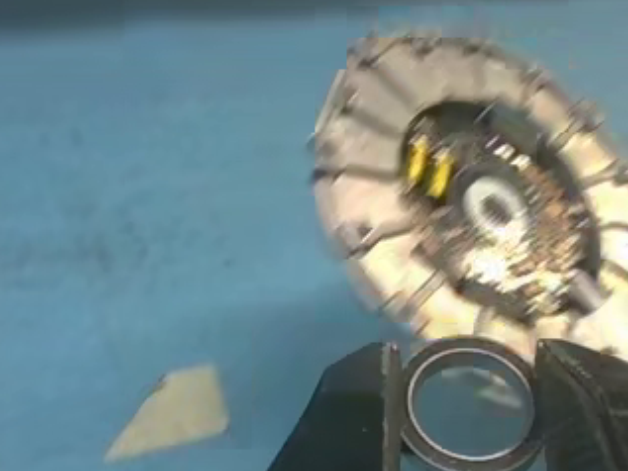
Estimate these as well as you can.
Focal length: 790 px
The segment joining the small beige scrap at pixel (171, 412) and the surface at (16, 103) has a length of 20 cm.
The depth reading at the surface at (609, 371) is 9 cm.
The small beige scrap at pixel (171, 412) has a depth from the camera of 20 cm.
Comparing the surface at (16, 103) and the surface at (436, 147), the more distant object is the surface at (16, 103).
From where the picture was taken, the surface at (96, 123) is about 34 cm away.
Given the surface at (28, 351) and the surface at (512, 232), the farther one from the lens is the surface at (28, 351).
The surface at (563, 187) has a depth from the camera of 19 cm.
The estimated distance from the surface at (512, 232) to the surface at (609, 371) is 10 cm.
